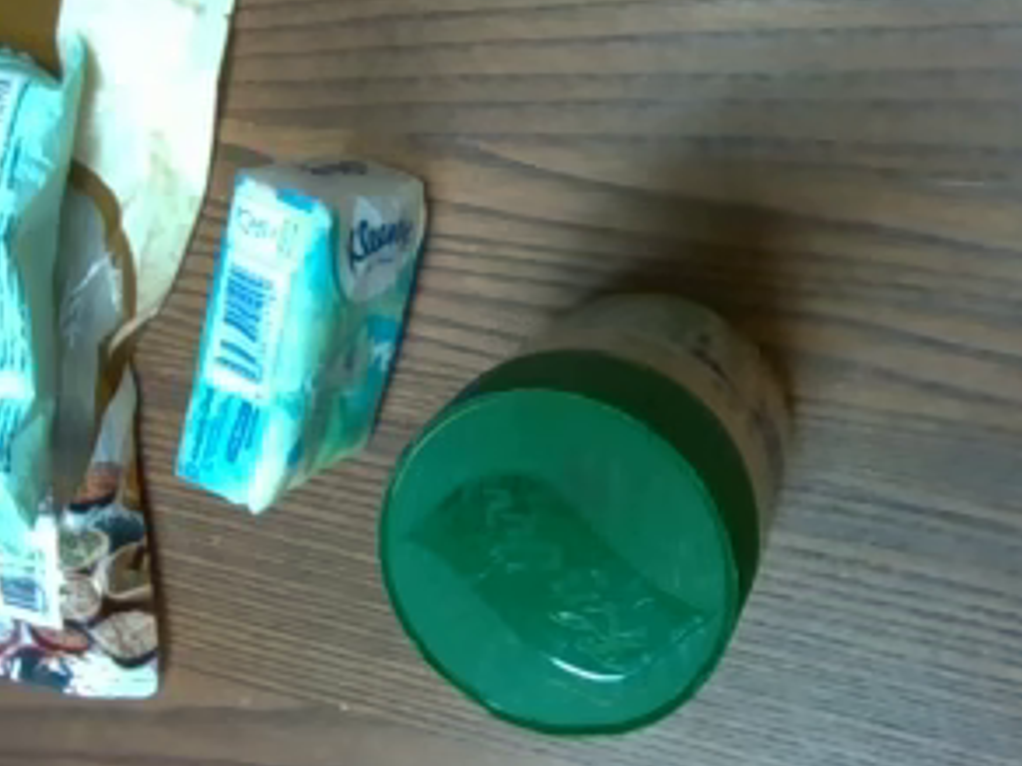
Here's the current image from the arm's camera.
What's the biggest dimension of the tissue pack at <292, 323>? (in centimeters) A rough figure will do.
8 centimeters.

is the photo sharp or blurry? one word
blurry

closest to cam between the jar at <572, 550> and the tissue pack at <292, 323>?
The jar.

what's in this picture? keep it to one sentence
a container with a green lid and a small kleenex tissue pack sit on a wood-grain surface, with some crinkled packaging along the left edge.

